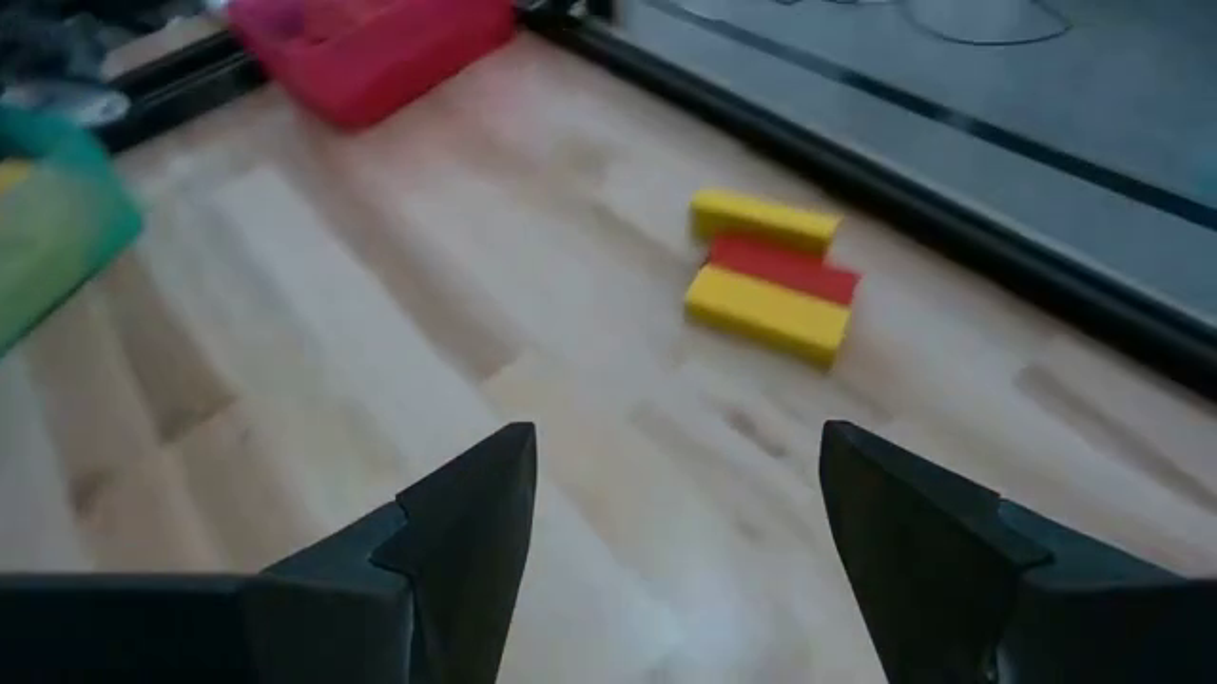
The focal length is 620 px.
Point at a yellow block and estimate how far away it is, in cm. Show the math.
Location: (736, 303)
Opposite edges: (691, 288), (843, 339)
Size in the image = sqrt((843 - 691)^2 + (339 - 288)^2) = 160 px
True size: about 7.5 cm
Distance = focal length * true size / size in the image = 620 * 7.5 / 160 = 29.1 cm
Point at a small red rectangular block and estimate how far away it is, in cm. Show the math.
Location: (746, 255)
Opposite edges: (712, 244), (854, 288)
Size in the image = sqrt((854 - 712)^2 + (288 - 244)^2) = 149 px
True size: about 7.4 cm
Distance = focal length * true size / size in the image = 620 * 7.4 / 149 = 30.8 cm
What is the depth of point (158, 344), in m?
0.34
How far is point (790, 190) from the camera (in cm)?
36.3
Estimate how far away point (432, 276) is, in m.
0.35
